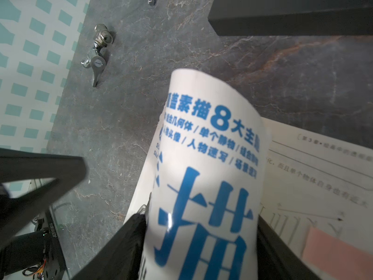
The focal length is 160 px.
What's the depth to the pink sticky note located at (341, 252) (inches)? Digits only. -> 3.7
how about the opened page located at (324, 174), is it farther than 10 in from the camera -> No.
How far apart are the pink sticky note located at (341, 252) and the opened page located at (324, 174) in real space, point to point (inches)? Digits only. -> 1.7
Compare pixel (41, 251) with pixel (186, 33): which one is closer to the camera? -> pixel (186, 33)
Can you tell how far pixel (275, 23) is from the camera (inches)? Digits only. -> 4.9
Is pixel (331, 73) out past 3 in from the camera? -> Yes.
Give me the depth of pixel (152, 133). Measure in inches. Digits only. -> 8.8
